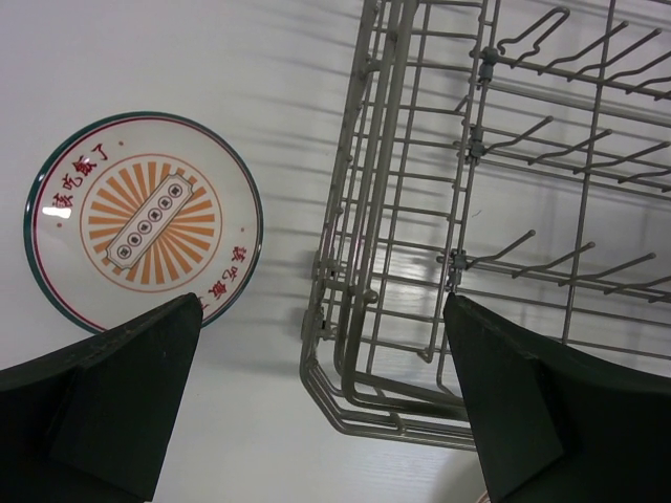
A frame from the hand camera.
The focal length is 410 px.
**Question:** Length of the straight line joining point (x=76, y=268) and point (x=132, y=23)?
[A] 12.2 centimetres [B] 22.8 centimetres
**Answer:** B

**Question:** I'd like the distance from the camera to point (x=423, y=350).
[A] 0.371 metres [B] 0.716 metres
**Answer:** A

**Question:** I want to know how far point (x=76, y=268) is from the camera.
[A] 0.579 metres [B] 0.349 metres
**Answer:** B

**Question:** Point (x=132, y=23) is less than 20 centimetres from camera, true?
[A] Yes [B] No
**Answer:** B

